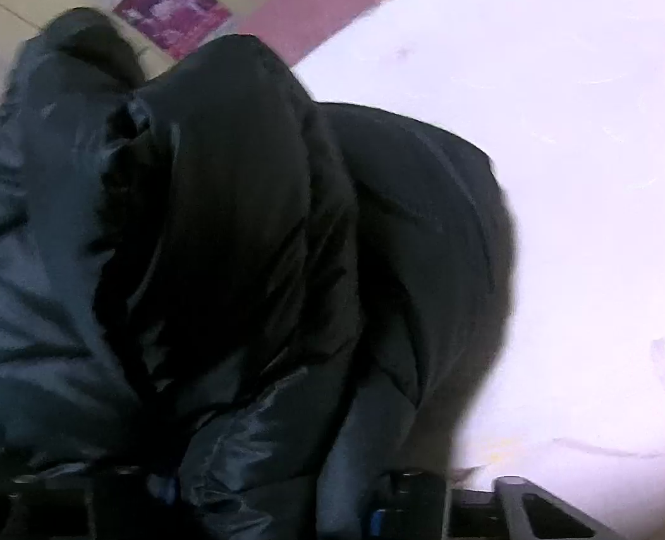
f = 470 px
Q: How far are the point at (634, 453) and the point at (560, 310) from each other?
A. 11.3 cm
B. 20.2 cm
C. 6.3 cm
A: C
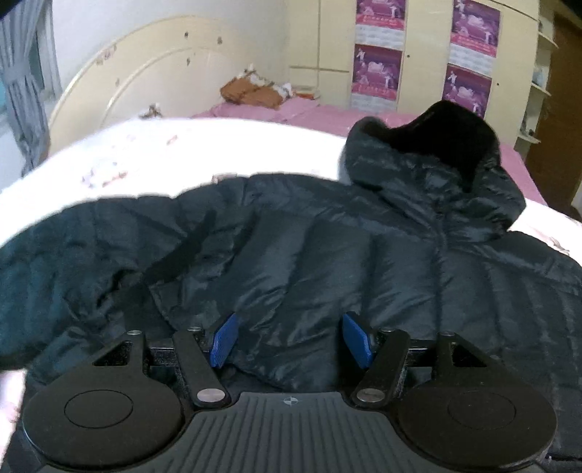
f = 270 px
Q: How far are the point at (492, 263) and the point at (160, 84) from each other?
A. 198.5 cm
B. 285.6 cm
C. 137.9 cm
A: C
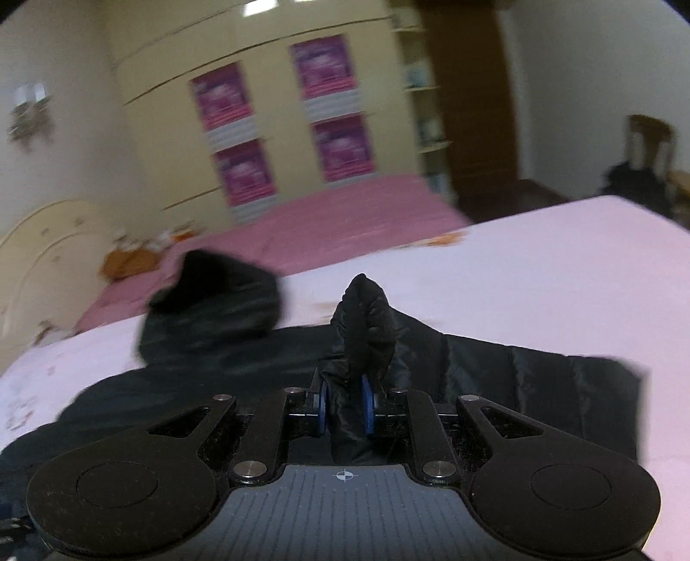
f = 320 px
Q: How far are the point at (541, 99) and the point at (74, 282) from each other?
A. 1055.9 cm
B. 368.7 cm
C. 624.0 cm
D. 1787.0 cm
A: B
